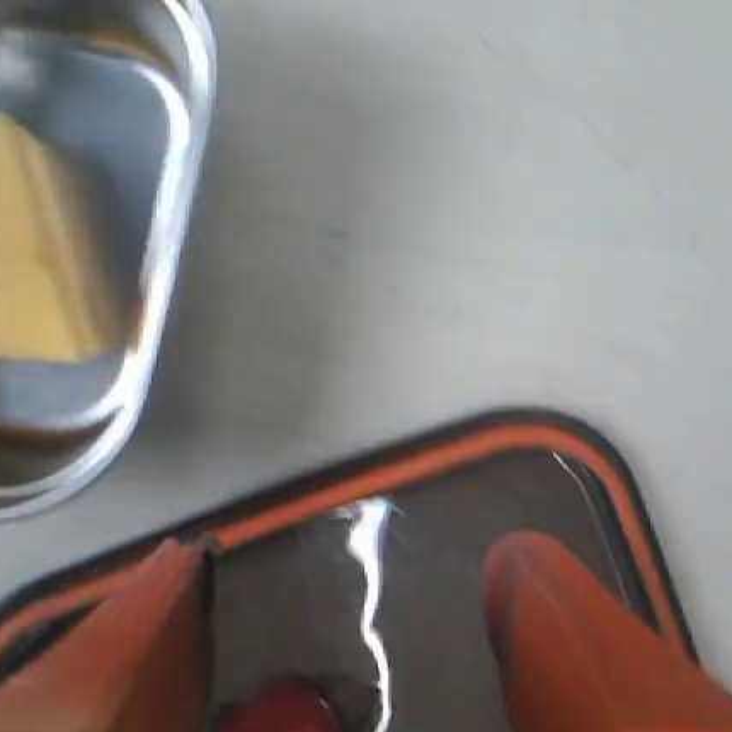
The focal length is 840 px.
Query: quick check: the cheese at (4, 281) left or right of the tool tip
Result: Left.
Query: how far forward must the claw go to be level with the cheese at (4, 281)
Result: Close to 11.8 centimetres.
